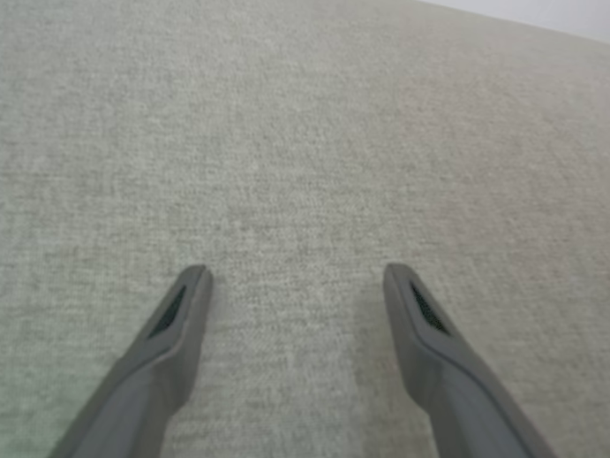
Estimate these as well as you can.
[request] Of the point at (203, 194) and the point at (466, 130), which one is farther from the camera?
[reply] point at (466, 130)
[request] Of the point at (362, 191) and the point at (207, 419), which one is farther from the camera?
[reply] point at (362, 191)
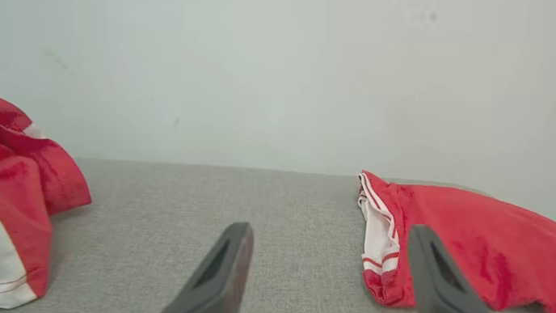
[request] Of the point at (463, 292) and the point at (541, 69), which one is farther from the camera?
[reply] point at (541, 69)
[request] Of the point at (152, 77) and the point at (69, 186), which one is farther from the camera?
[reply] point at (152, 77)
